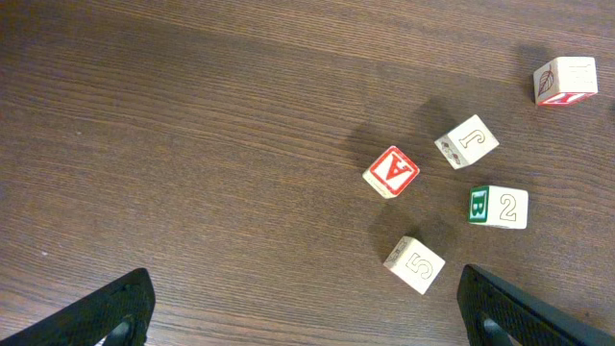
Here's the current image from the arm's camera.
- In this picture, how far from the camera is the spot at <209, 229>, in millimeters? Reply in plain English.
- Maybe 268 millimeters.
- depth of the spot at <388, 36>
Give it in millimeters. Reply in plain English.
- Close to 294 millimeters.
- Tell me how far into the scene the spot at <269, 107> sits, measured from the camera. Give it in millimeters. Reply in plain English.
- Roughly 284 millimeters.
